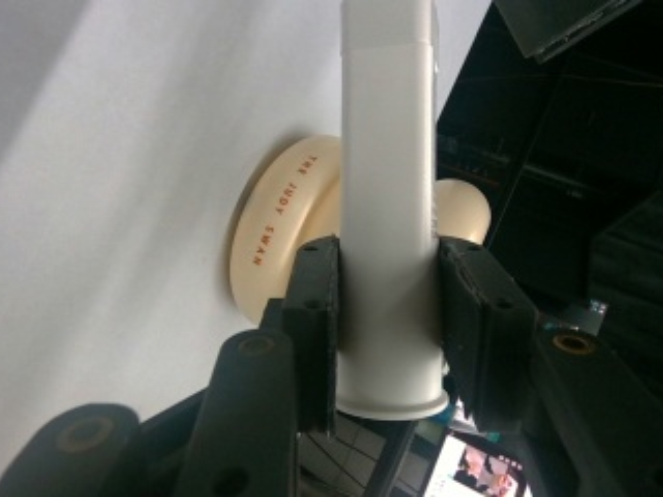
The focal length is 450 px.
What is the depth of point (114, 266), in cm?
14.1
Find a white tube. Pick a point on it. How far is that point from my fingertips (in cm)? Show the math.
Where the fingertips would meet: at (382, 274), depth: about 11.2 cm
White tube: at (386, 208), depth: about 8.3 cm
Forward = object depth - fingertip depth = 8.3 - 11.2 = -2.9 cm
Right of the fingertips: about -0.2 cm
Down from the fingertips: about -1.4 cm
Distance = sqrt(forward^2 + right^2 + down^2) = sqrt((-2.9)^2 + (-0.2)^2 + (-1.4)^2) = 3.2 cm
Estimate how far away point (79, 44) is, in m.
0.10
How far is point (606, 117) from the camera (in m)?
1.48
